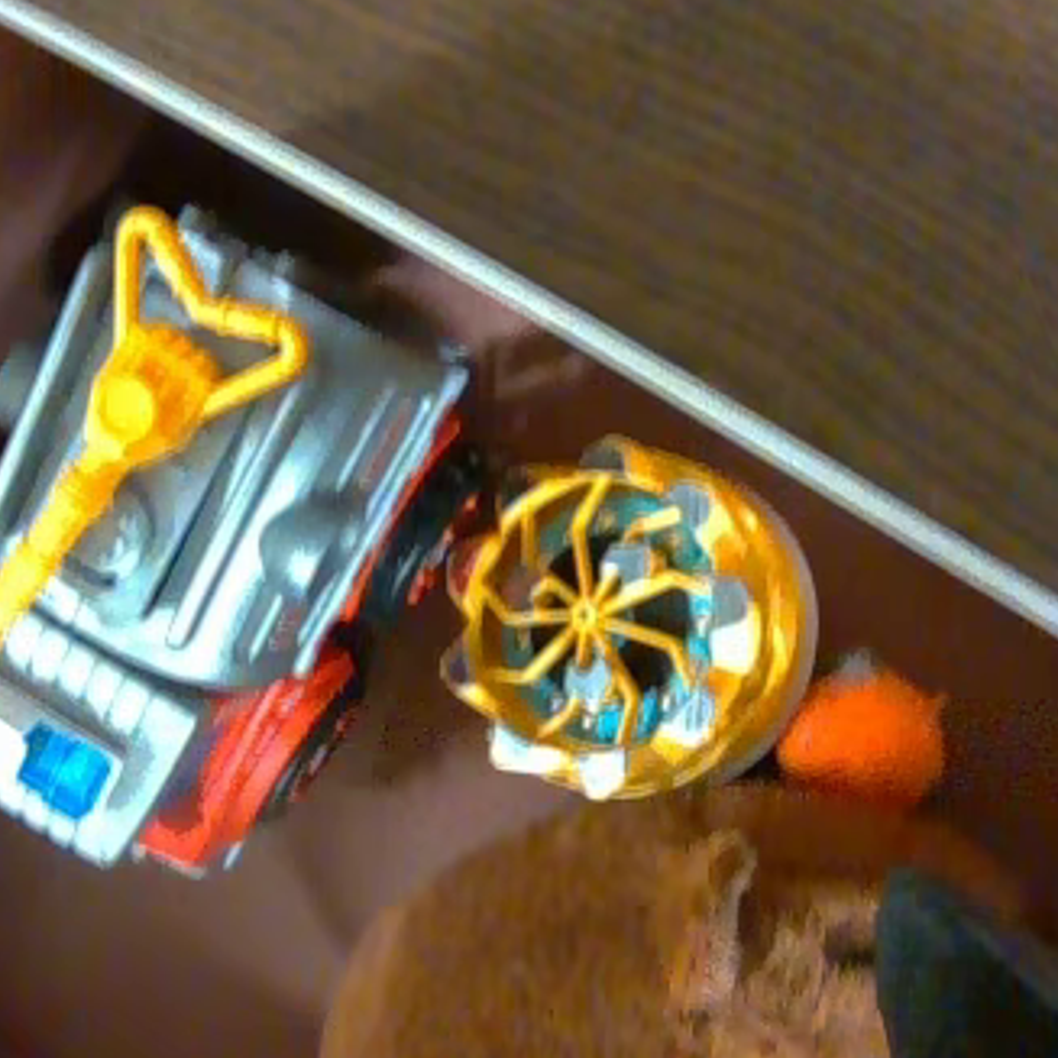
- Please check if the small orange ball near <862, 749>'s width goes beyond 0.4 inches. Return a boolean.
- True
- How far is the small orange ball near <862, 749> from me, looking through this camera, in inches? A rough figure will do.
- 6 inches
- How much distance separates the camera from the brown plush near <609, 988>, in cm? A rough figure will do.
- 14 centimetres
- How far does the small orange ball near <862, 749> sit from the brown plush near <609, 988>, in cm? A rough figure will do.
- 5 centimetres
